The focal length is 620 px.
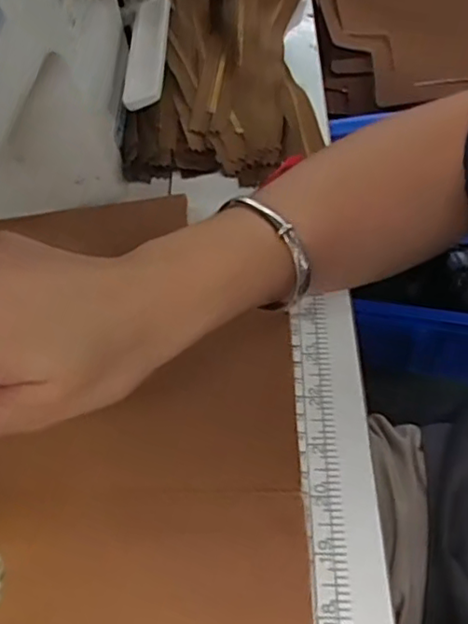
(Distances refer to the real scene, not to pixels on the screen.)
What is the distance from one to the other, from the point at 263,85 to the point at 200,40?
0.064m

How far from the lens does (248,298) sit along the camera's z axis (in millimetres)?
278

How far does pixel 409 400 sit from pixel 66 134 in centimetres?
86.5

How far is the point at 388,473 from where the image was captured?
18.92 inches

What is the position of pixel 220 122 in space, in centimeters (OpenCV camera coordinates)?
(-0.9, -12.9, 41.7)

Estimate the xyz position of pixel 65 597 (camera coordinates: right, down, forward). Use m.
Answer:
(-0.075, 0.127, 0.285)

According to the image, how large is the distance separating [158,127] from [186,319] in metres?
0.201

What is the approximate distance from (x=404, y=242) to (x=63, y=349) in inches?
7.58

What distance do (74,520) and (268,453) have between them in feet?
0.323

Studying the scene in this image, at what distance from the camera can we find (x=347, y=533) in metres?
0.298

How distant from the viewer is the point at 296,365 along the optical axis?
0.344 meters

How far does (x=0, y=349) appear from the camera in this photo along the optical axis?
0.216m

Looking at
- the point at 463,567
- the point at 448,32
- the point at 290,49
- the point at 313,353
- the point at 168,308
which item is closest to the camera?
the point at 168,308

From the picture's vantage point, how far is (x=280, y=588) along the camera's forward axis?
282 millimetres

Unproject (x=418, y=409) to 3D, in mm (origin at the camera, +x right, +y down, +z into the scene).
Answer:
(312, 164, 1089)

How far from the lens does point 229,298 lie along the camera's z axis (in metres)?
0.273

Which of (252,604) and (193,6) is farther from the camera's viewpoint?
(193,6)

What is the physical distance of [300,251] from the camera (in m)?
0.288

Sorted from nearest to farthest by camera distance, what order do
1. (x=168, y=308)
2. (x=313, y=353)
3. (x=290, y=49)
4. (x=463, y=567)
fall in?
(x=168, y=308)
(x=313, y=353)
(x=463, y=567)
(x=290, y=49)

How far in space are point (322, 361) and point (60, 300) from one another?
161 millimetres

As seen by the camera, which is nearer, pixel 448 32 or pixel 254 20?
pixel 254 20

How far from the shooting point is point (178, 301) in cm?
26.3

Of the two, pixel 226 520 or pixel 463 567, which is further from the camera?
pixel 463 567
